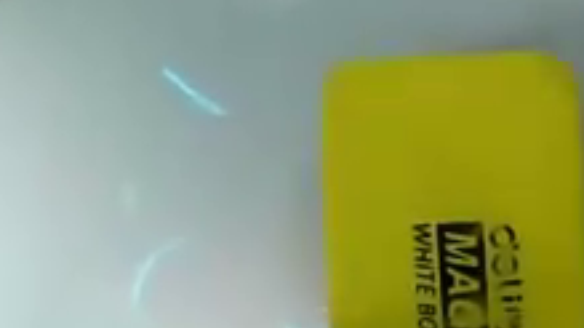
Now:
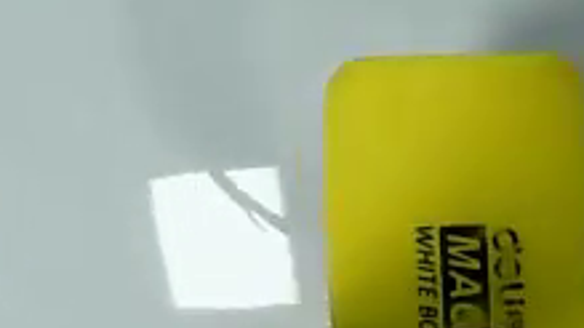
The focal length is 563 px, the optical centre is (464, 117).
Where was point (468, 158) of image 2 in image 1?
moved
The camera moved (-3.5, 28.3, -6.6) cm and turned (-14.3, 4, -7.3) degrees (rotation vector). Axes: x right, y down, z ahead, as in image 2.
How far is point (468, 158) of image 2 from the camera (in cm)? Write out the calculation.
Same point in image 1: it moved, so can't triangulate
Estimated depth ~ 9.4 cm
